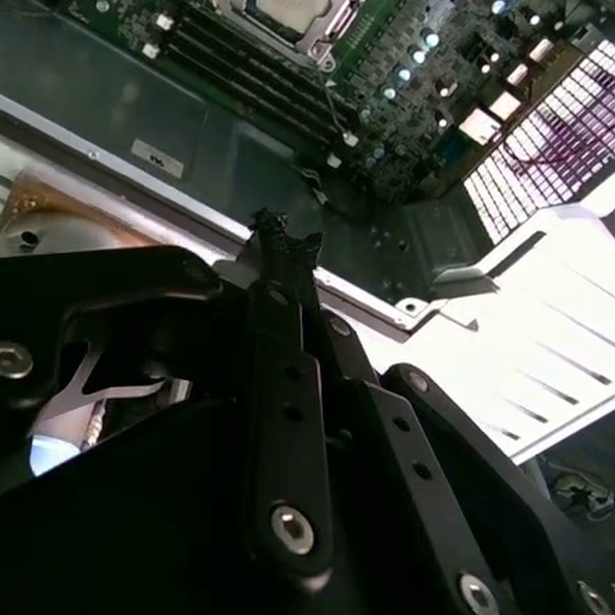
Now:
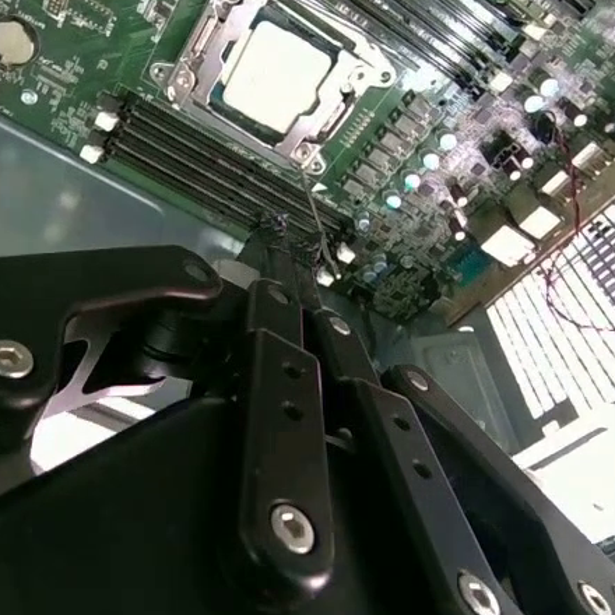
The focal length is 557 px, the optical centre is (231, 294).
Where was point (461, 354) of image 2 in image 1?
[442, 211]
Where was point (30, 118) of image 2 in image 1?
[101, 24]
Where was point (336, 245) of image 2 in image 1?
[343, 132]
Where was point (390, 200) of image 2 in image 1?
[387, 92]
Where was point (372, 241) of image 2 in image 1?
[373, 132]
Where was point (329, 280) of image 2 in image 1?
[337, 162]
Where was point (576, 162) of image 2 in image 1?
[533, 56]
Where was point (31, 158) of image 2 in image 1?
[104, 54]
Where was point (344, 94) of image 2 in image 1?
[351, 1]
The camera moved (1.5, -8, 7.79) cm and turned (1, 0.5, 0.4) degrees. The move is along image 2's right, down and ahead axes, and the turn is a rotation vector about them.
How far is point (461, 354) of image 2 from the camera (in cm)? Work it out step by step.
Match in image 1: (442, 211)
Lens distortion: small
Without the rotation = (442, 211) rotated by (-1, -0.5, -0.4) degrees = (435, 220)
Disparity in y = 220 - 354 = -134 px
Pixels from centre = 220 - 294 = -74 px
Depth = (focal length * move down - pixels from centre * move ahead) / disparity = (557 * (-8) - (-74) * 7.79) / (-134) = (-4456 - (-576.46)) / (-134) = -3879.54 / (-134) = 29.0 cm
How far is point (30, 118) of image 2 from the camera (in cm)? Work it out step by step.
Match in image 1: (101, 24)
Lens distortion: small
Without the rotation = (101, 24) rotated by (-1, -0.5, -0.4) degrees = (95, 36)
Disparity in y = 36 - 118 = -82 px
Pixels from centre = 36 - 294 = -258 px
Depth = (focal length * move down - pixels from centre * move ahead) / disparity = (557 * (-8) - (-258) * 7.79) / (-82) = (-4456 - (-2009.82)) / (-82) = -2446.18 / (-82) = 29.8 cm
